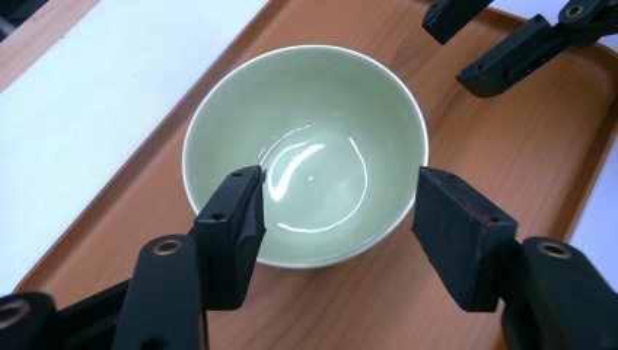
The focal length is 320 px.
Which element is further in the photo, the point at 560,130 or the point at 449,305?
the point at 560,130

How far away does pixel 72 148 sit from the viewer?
0.839 feet

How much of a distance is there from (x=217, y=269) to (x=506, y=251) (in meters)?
0.066

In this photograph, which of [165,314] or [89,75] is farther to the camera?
[89,75]

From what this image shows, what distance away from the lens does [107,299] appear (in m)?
0.064

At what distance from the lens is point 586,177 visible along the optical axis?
0.192 metres

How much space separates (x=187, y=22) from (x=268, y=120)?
0.163m

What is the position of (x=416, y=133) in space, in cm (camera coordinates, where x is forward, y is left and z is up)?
(15.5, -5.2, 2.1)

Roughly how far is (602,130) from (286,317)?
0.760ft

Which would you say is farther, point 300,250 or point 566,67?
point 566,67

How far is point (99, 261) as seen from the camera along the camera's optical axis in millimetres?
216

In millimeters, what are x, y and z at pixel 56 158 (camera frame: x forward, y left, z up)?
(254, 205, 14)

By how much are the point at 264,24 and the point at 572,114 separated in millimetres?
241

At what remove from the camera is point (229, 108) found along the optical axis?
184mm

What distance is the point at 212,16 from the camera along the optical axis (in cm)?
29.0

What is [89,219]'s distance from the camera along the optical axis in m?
0.223

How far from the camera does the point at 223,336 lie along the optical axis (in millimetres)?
188

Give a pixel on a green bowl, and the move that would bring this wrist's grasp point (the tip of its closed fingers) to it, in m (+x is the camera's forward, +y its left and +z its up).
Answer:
(306,146), offset (0.099, 0.011, 0.027)
